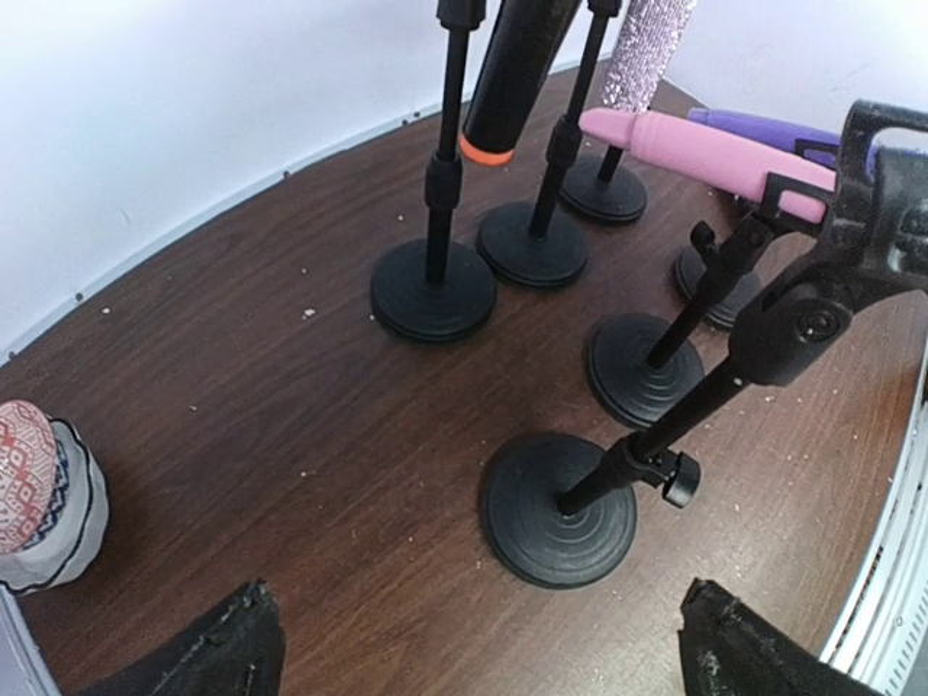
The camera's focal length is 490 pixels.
Which side edge, left or right, could the pink microphone at pixel 732,163 reach with the shorter sideways trip?
Right.
If you removed whichever of the pink microphone at pixel 732,163 or the black microphone at pixel 529,29 is further right in the image, which would remain?
The black microphone.
